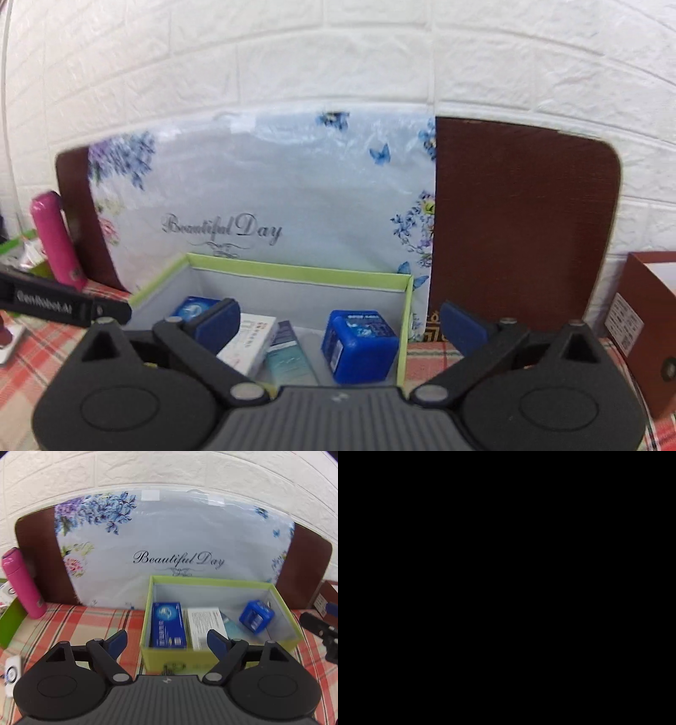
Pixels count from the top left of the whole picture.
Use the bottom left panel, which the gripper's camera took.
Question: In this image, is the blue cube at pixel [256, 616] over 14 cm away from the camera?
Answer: Yes

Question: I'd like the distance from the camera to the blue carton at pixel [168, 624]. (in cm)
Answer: 27.8 cm

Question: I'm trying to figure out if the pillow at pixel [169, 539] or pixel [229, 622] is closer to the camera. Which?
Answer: The pillow at pixel [169, 539]

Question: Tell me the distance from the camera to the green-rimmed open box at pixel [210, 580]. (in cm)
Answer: 30.7 cm

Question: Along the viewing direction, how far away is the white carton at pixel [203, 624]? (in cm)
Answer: 27.9 cm

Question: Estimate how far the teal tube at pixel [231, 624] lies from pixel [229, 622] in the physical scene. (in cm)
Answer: 0.7 cm

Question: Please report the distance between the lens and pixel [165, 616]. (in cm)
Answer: 29.5 cm

